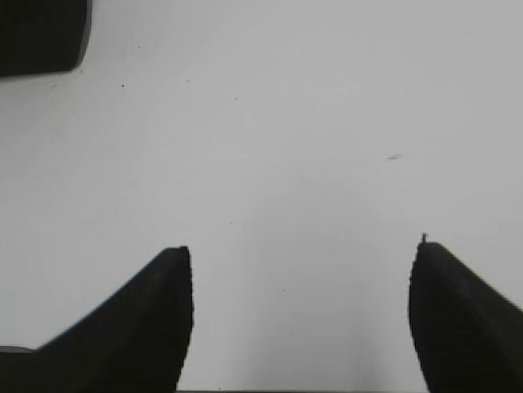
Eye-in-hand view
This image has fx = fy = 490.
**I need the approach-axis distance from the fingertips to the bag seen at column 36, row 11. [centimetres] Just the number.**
29.4

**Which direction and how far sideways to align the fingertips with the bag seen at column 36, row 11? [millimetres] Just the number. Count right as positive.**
-193

